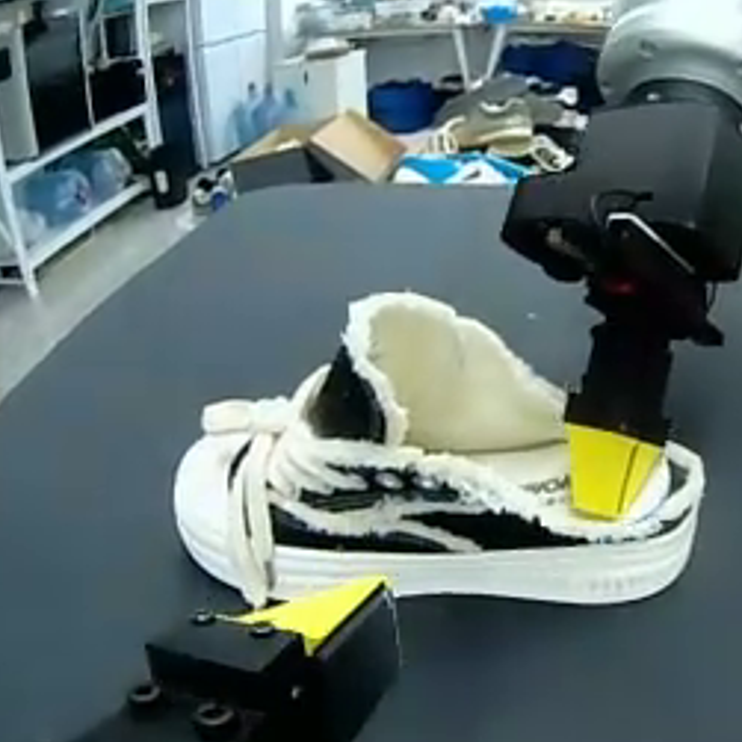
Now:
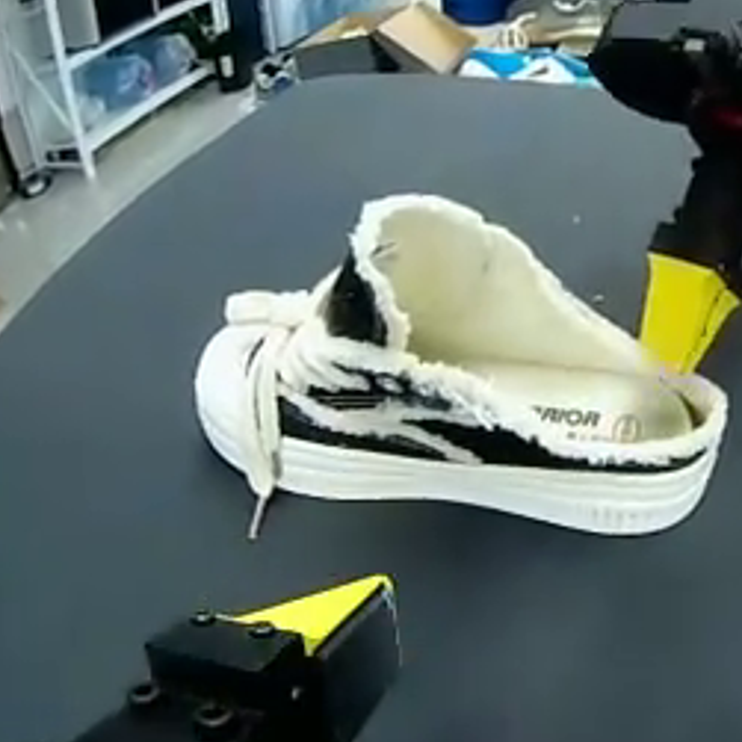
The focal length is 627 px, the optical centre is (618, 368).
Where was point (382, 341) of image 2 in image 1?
[381, 438]
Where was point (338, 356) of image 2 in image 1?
[334, 457]
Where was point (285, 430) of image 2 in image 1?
[277, 538]
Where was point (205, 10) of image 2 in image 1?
[138, 124]
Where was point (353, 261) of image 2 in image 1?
[347, 360]
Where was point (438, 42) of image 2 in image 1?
[370, 151]
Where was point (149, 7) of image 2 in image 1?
[85, 120]
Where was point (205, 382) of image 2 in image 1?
[184, 497]
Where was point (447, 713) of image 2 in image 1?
out of view
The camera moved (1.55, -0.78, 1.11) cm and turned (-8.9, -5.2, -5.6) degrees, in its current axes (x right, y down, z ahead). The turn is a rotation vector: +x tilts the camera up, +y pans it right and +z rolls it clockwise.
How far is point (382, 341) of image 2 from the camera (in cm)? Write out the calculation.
Same point in image 1: (381, 438)
Lens distortion: too large to triangulate
Depth ≈ 20.8 cm
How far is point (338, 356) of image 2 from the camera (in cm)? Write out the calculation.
Same point in image 1: (334, 457)
Lens distortion: too large to triangulate
Depth ≈ 21.8 cm
